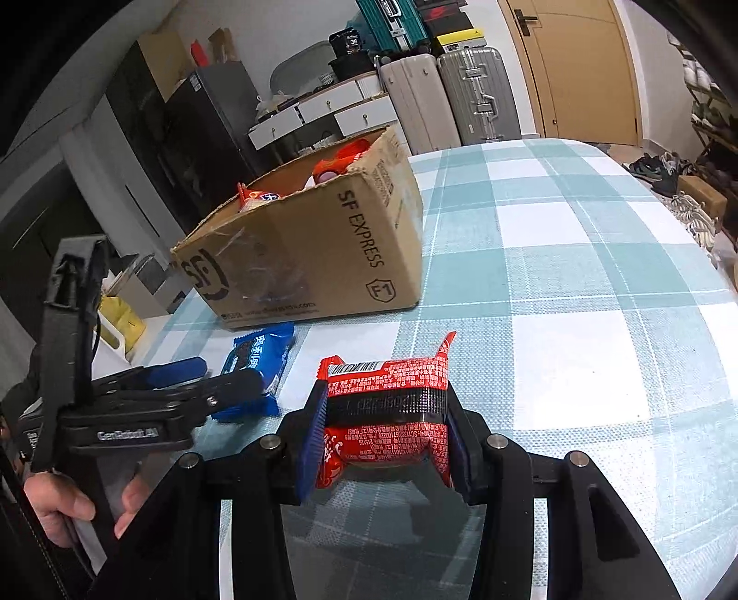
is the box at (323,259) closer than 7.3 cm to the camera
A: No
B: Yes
A
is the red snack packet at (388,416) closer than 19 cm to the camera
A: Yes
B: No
A
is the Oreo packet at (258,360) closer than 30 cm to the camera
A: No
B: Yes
B
